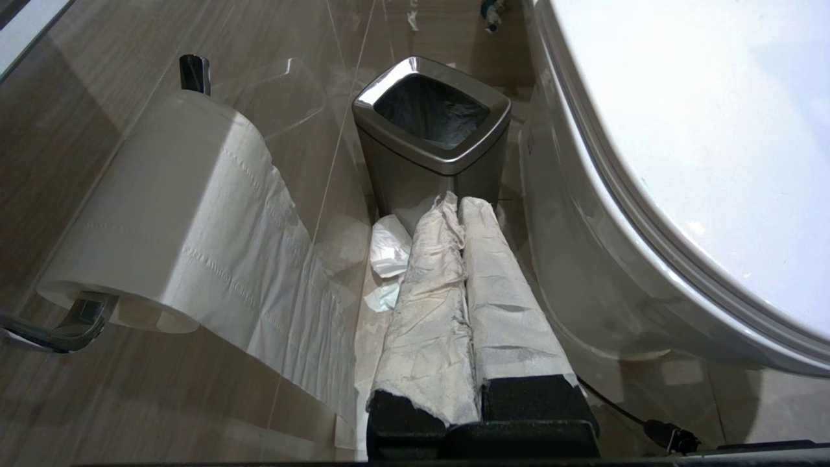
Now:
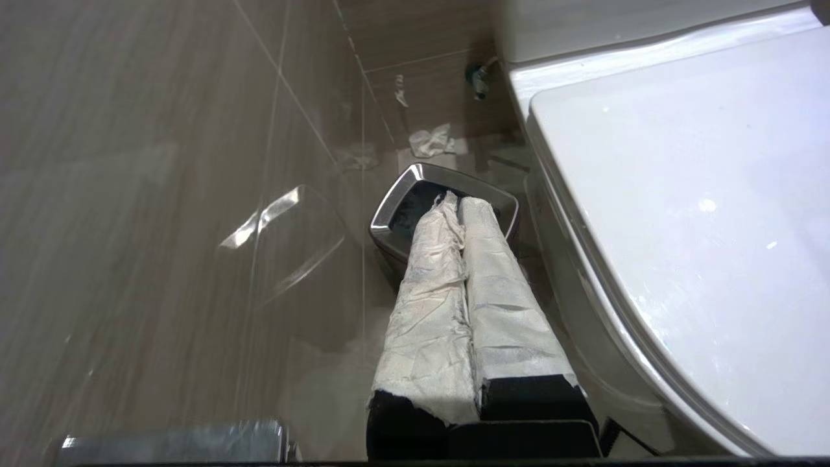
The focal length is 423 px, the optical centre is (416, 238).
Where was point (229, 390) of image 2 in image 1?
[149, 74]
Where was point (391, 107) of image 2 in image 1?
[401, 30]
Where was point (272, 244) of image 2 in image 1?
[240, 2]
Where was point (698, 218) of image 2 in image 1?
[700, 87]
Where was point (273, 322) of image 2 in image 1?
[222, 73]
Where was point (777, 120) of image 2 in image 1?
[798, 17]
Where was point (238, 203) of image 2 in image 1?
out of view
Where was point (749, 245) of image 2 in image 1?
[750, 116]
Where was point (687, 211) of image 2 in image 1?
[690, 80]
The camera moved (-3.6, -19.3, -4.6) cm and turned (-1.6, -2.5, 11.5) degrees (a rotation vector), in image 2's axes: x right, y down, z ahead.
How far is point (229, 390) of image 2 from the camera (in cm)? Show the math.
Match in image 1: (149, 74)
Lens distortion: small
With the camera's turn undone = (149, 74) rotated by (1.6, 2.5, -11.5) degrees = (144, 119)
Disparity in y = 119 - 390 = -271 px
Pixels from centre = 119 - 238 = -119 px
Depth = (focal length · move down - pixels from centre · move ahead) / disparity = (423 · (-19.3) - (-119) · (-4.6)) / (-271) = (-8163.9 - 547.4) / (-271) = -8711.3 / (-271) = 32.1 cm
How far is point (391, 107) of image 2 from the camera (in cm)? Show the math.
Match in image 1: (401, 30)
Lens distortion: small
With the camera's turn undone = (401, 30) rotated by (1.6, 2.5, -11.5) degrees = (376, 21)
Disparity in y = 21 - 107 = -86 px
Pixels from centre = 21 - 238 = -217 px
Depth = (focal length · move down - pixels from centre · move ahead) / disparity = (423 · (-19.3) - (-217) · (-4.6)) / (-86) = (-8163.9 - 998.2) / (-86) = -9162.1 / (-86) = 106.5 cm
